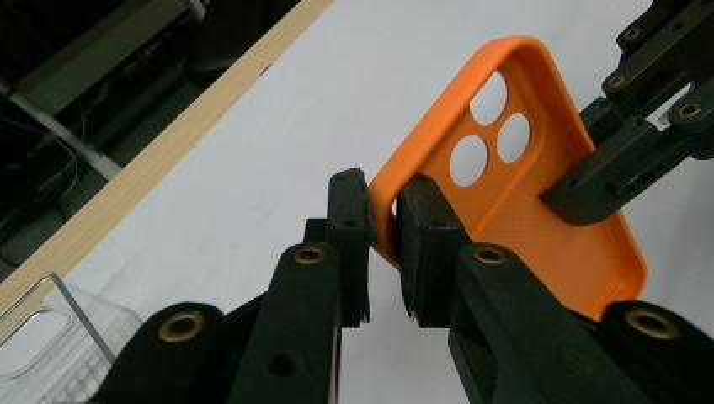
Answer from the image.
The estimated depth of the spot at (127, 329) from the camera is 28.7 centimeters.
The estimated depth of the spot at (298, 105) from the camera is 38.6 centimeters.
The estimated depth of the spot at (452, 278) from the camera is 8.2 centimeters.
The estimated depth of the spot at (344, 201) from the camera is 9.4 centimeters.
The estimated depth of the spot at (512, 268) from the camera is 7.0 centimeters.
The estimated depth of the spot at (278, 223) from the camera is 30.9 centimeters.
